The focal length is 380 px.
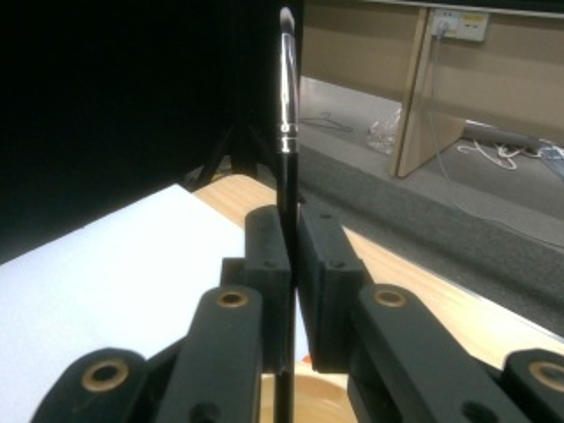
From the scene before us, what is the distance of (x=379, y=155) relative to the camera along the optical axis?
1984 millimetres

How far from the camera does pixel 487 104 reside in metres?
1.46

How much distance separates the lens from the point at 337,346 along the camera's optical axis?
8.0cm

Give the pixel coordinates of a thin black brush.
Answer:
(286, 133)

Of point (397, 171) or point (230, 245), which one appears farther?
point (397, 171)

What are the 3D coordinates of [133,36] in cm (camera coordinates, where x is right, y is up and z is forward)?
(-38.0, 44.8, 94.5)

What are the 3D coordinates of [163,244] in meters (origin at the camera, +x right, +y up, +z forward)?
(-0.122, -0.033, 0.383)

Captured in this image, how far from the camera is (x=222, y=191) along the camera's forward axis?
1.619 ft

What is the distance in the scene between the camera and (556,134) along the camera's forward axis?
1.36m

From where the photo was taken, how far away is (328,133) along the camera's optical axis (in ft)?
7.20

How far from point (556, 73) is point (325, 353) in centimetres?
155.2

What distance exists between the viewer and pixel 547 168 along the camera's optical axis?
1909 millimetres

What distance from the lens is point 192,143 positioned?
49.55 inches

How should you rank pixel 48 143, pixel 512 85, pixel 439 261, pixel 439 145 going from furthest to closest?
pixel 439 145 → pixel 439 261 → pixel 512 85 → pixel 48 143

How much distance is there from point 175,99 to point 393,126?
1481 mm

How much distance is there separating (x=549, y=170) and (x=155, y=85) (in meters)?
1.81

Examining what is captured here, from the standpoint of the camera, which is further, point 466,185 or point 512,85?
point 466,185

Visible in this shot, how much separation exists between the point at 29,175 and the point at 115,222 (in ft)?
1.96
